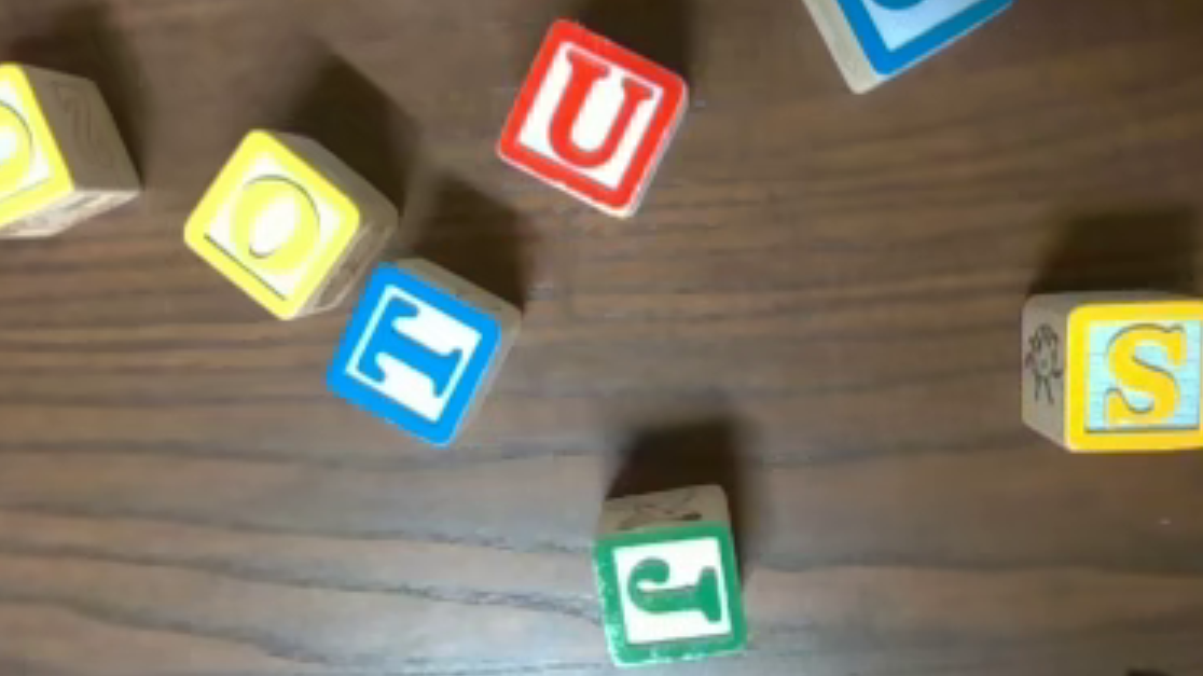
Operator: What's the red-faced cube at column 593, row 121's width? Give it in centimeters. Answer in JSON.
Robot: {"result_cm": 3.1}
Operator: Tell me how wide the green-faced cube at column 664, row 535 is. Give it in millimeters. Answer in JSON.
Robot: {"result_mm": 29}
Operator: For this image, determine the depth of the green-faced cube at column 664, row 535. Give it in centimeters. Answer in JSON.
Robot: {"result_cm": 22.5}
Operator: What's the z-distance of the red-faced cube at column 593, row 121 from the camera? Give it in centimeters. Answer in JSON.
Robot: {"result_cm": 21.1}
